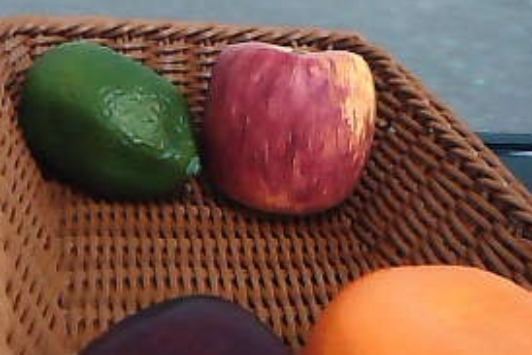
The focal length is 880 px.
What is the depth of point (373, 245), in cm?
36.2
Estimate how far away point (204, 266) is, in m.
0.346
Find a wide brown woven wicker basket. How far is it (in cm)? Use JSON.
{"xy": [55, 262], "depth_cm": 33.1}
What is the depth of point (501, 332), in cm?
22.6
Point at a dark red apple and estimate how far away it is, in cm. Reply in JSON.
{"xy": [288, 113], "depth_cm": 33.7}
